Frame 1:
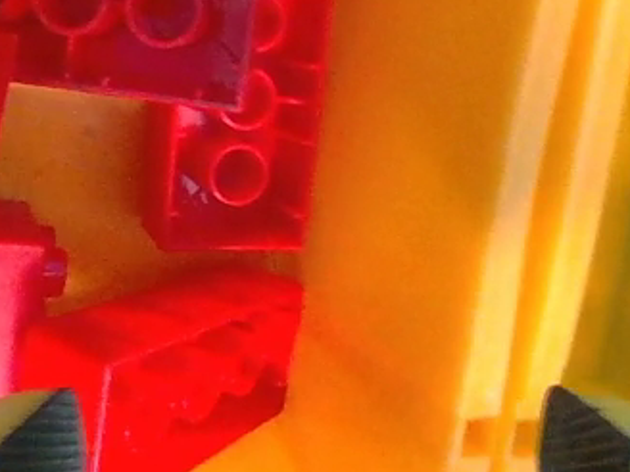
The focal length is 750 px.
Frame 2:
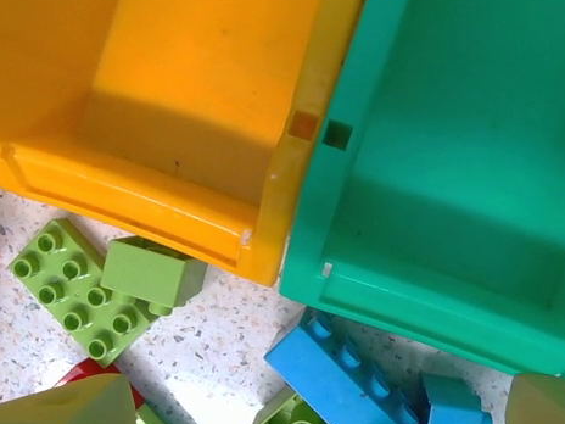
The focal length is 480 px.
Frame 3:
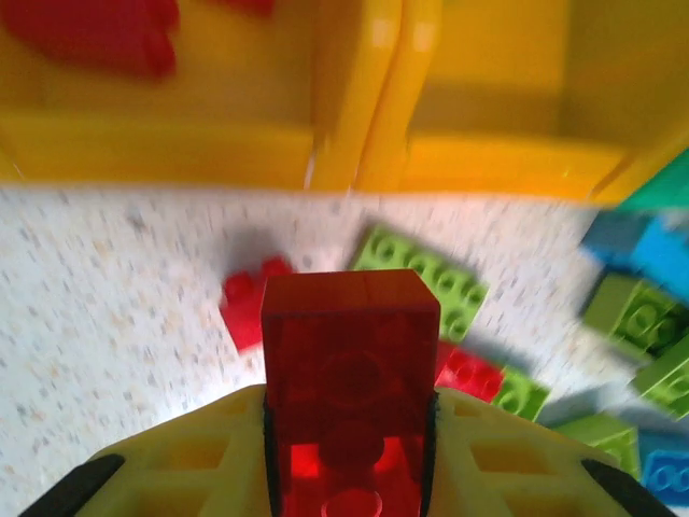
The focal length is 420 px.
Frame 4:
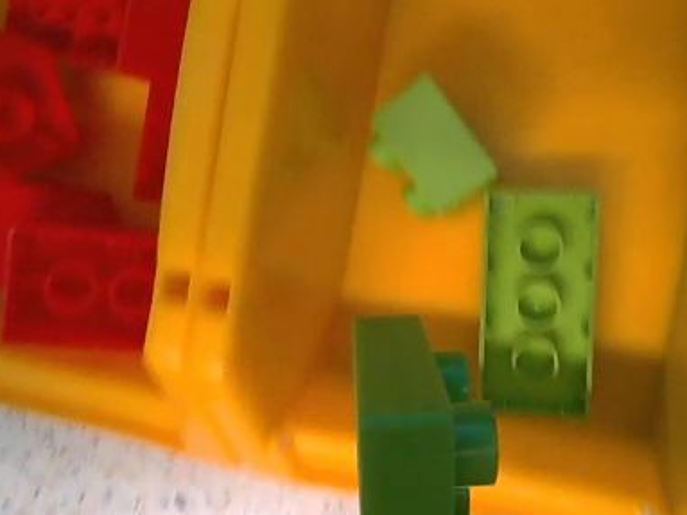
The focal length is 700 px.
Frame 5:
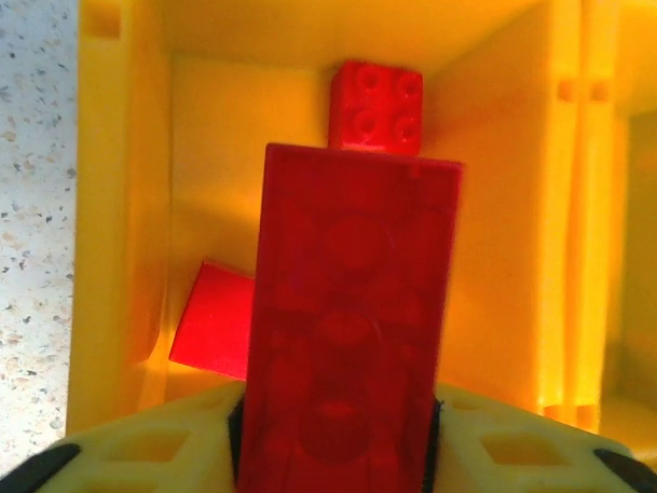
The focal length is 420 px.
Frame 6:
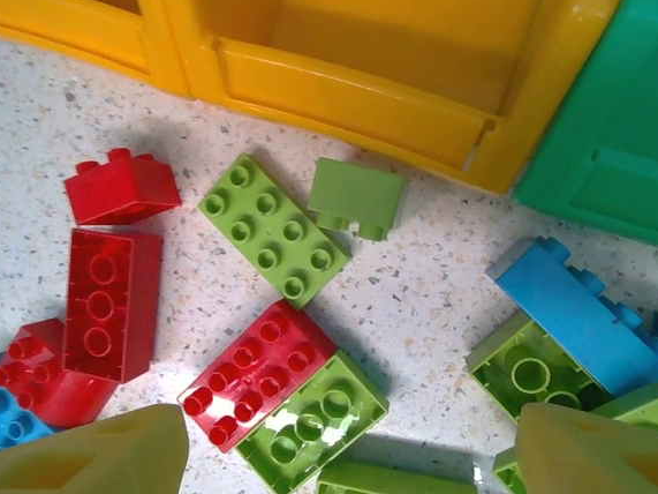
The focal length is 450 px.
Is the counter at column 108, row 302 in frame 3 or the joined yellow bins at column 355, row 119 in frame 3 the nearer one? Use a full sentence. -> Measured from the camera, the closer of the counter at column 108, row 302 in frame 3 and the joined yellow bins at column 355, row 119 in frame 3 is the joined yellow bins.
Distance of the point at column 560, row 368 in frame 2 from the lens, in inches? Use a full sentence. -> The image puts the point at column 560, row 368 in frame 2 at a depth of 6.3 inches.
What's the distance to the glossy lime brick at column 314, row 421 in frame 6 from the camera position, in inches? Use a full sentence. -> The z-distance from the camera to the glossy lime brick at column 314, row 421 in frame 6 is 7.5 inches.
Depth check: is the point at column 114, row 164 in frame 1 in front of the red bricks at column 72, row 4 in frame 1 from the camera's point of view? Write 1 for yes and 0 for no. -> 0
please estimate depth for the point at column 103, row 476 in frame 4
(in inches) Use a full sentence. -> The point at column 103, row 476 in frame 4 is at a depth of 9.7 inches.
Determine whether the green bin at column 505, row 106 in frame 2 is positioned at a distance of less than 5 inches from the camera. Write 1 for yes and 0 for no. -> 0
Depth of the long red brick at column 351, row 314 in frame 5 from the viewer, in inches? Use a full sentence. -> The distance from the camera to the long red brick at column 351, row 314 in frame 5 is 2.8 inches.
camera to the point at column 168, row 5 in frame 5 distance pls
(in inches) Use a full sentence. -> The distance between the camera and the point at column 168, row 5 in frame 5 comes out to 4.8 inches.
